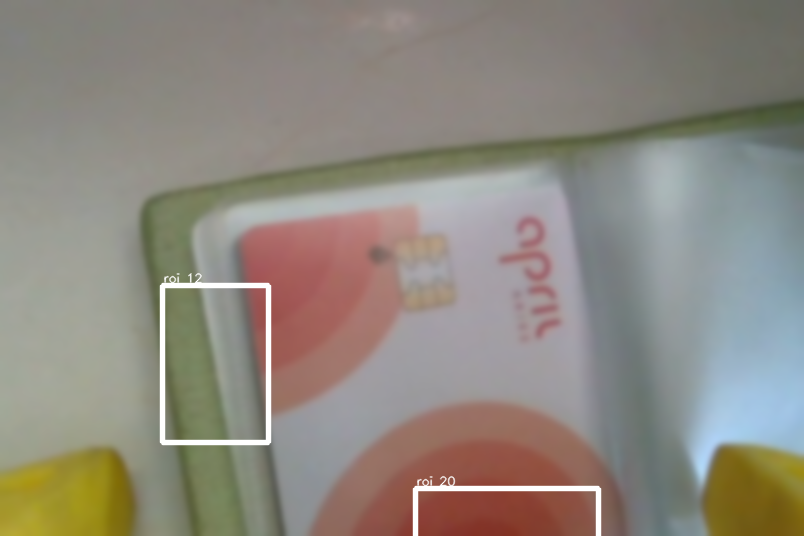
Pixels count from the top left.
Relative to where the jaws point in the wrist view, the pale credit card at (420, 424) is 7 mm up.
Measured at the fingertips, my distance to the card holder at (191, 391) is 37 mm.
